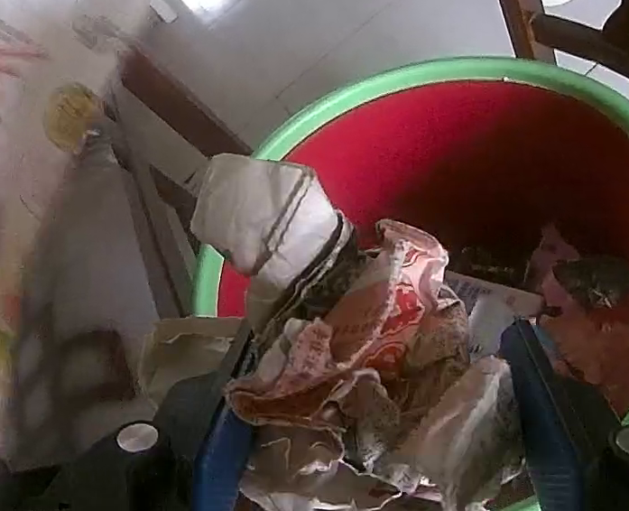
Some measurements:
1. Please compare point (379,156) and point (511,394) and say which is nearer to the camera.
Point (511,394)
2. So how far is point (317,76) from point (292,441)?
138.6cm
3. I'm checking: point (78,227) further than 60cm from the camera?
No
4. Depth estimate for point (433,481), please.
8.2cm
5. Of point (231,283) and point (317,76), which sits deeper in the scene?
Point (317,76)
